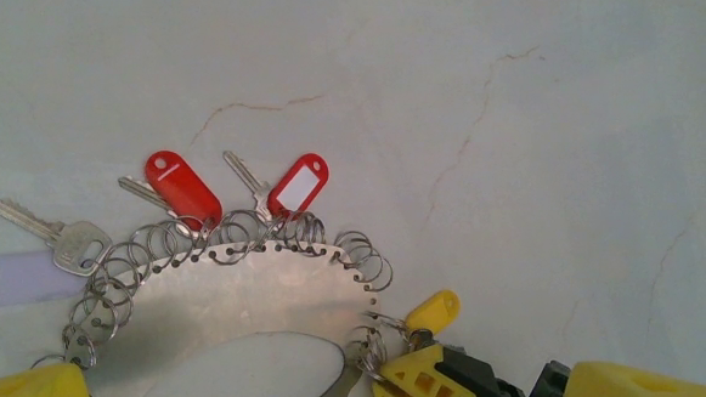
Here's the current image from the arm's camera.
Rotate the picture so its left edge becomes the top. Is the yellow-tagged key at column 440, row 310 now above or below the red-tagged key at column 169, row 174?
Below
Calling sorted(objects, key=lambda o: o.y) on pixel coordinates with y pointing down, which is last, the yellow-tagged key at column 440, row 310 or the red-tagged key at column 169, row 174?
The yellow-tagged key
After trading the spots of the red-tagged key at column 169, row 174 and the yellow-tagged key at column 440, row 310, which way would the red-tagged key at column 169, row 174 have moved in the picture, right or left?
Right
